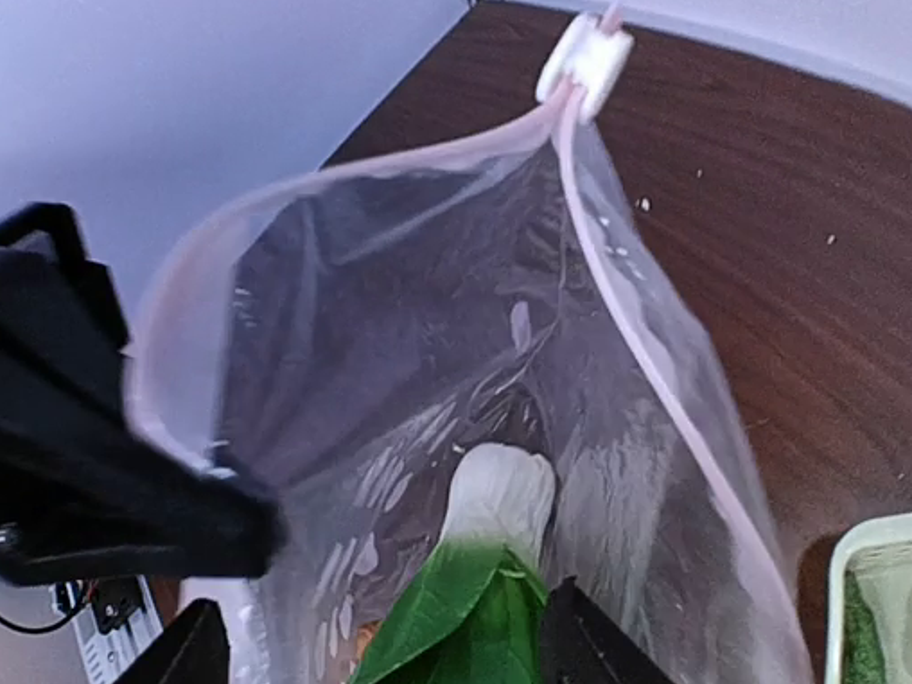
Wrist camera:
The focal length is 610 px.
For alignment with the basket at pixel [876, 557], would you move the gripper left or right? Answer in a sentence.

Compared with the jaws, the basket is off to the right.

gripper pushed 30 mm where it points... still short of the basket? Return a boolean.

True

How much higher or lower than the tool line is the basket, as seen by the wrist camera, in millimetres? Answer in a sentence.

In the eye-in-hand camera, the up/down gap between the gripper's aim and the basket is 83 mm down.

